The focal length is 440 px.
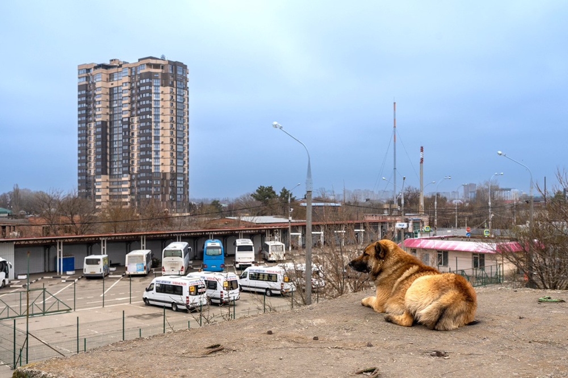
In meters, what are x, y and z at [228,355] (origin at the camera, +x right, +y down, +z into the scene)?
(-0.65, 1.95, 5.15)

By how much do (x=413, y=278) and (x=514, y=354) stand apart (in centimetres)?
177

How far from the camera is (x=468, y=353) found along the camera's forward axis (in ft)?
16.0

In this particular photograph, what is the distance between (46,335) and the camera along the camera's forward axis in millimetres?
18156

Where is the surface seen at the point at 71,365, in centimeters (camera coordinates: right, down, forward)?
(-243, 202, 506)

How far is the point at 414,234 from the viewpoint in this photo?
50.5m

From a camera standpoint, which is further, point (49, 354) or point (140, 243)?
point (140, 243)

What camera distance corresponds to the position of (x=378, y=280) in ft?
22.6

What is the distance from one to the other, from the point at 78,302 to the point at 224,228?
2658 cm

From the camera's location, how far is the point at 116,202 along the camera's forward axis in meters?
60.8

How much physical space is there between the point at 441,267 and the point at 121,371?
33827mm

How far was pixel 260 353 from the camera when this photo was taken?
5.13 m

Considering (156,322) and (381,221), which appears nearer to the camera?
(156,322)

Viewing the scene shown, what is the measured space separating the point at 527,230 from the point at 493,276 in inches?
231

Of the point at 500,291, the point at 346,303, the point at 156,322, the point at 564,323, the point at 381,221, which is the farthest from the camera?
the point at 381,221

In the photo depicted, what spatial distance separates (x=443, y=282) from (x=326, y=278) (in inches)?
517

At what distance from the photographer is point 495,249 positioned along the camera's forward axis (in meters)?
26.6

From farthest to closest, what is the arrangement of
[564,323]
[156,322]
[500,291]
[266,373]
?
[156,322] > [500,291] > [564,323] > [266,373]

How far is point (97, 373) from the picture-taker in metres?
4.66

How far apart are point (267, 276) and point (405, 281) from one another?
22255 mm

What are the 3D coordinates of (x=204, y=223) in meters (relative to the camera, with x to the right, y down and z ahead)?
(-12.14, 5.35, 67.62)

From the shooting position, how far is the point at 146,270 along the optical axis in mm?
37750
